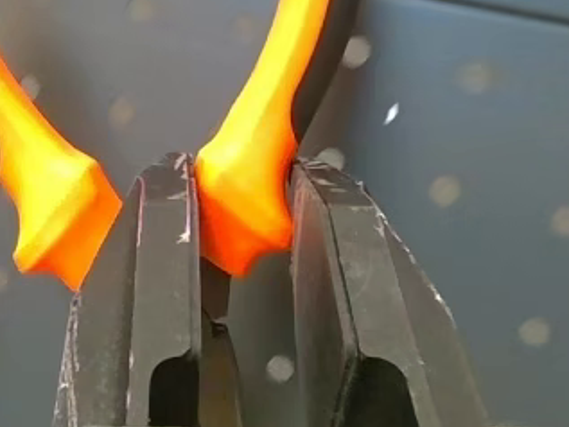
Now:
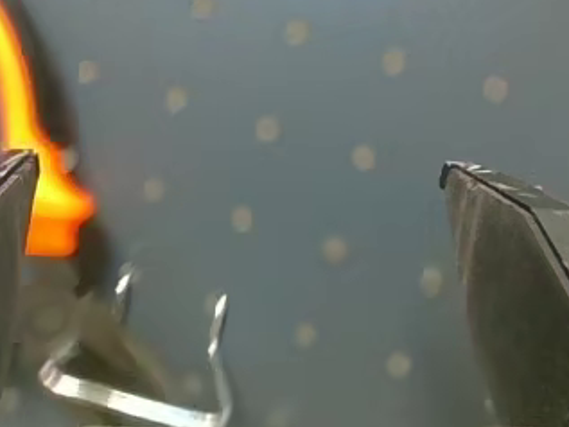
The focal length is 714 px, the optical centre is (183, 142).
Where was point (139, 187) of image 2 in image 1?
[265, 367]
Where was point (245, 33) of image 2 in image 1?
[385, 194]
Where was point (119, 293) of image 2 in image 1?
out of view
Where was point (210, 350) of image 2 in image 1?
out of view
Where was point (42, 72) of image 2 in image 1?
hidden
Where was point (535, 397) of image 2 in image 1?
on the gripper
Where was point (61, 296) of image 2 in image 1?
out of view
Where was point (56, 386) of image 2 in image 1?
out of view
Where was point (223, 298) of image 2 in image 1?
out of view
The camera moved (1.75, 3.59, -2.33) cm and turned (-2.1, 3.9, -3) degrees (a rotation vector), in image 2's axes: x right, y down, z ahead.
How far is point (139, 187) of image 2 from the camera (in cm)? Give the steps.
Match in image 1: (265, 367)
Lens distortion: small
Corrected for the turn = (265, 367) rotated by (2.1, -3.9, 3) degrees = (204, 340)
Parallax in y = 340 - 187 = 153 px
Pixels from centre = 340 - 142 = 198 px
Depth = (focal length * move down - pixels from centre * move ahead) / parallax = (714 * 3.59 - 198 * (-2.33)) / 153 = (2563.26 - (-461.34)) / 153 = 3024.6 / 153 = 19.8 cm
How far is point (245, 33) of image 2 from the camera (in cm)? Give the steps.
Match in image 1: (385, 194)
Lens distortion: small
Corrected for the turn = (385, 194) rotated by (2.1, -3.9, 3) degrees = (331, 176)
Parallax in y = 176 - 33 = 143 px
Pixels from centre = 176 - 142 = 34 px
Depth = (focal length * move down - pixels from centre * move ahead) / parallax = (714 * 3.59 - 34 * (-2.33)) / 143 = (2563.26 - (-79.22)) / 143 = 2642.48 / 143 = 18.5 cm
